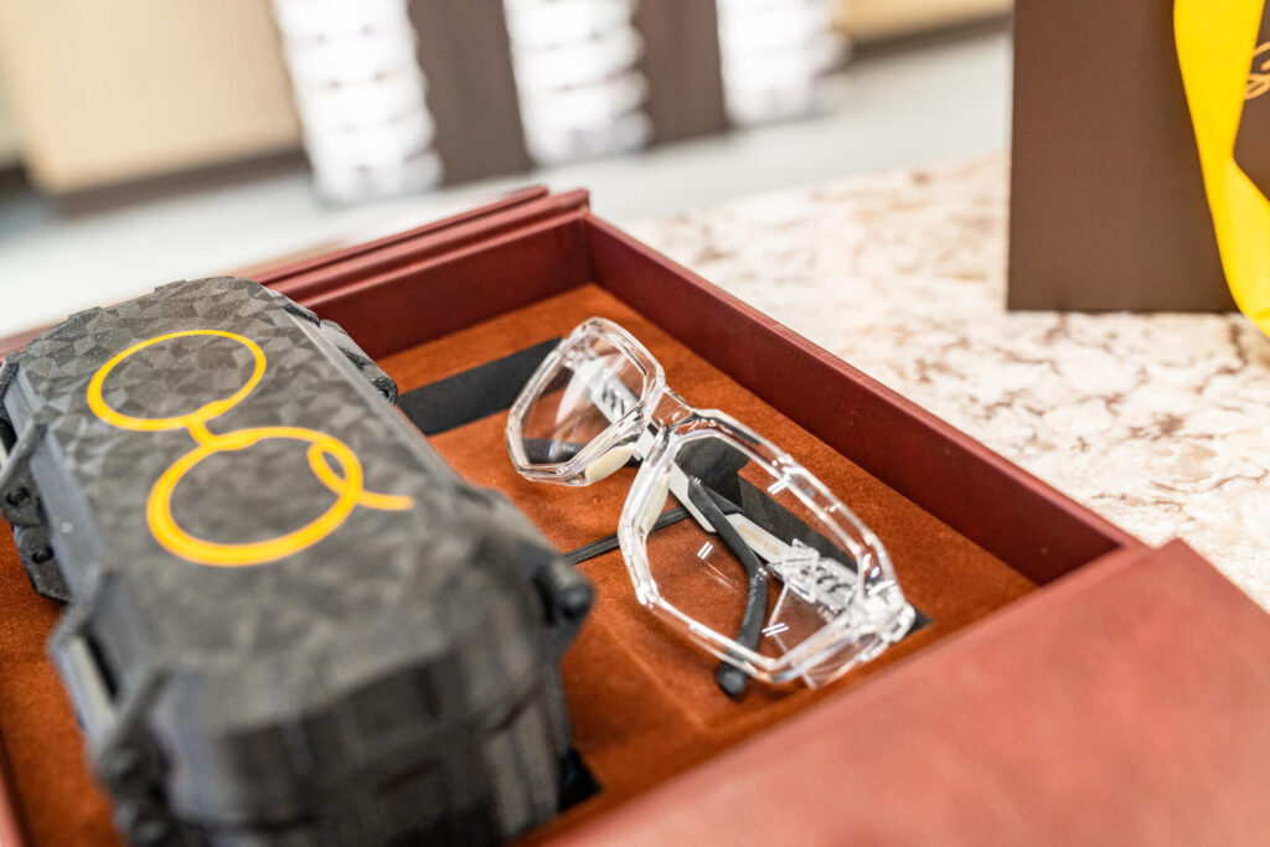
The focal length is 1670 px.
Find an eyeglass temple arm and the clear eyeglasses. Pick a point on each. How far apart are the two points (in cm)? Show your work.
Eyeglass temple arm: at (752, 578), depth ≈ 41.2 cm
Clear eyeglasses: at (721, 523), depth ≈ 42.4 cm
Difference in the image plane ≈ 1.5 cm
Depth difference = 42.4 - 41.2 = 1.2 cm
Straight-line distance = √(difference in the image plane² + depth difference²) = √(1.5² + 1.2²) = 1.9 cm
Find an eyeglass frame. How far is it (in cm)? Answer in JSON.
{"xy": [645, 500], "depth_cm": 42.4}
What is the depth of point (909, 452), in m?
0.412
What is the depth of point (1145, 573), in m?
0.343
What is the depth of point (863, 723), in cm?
32.3
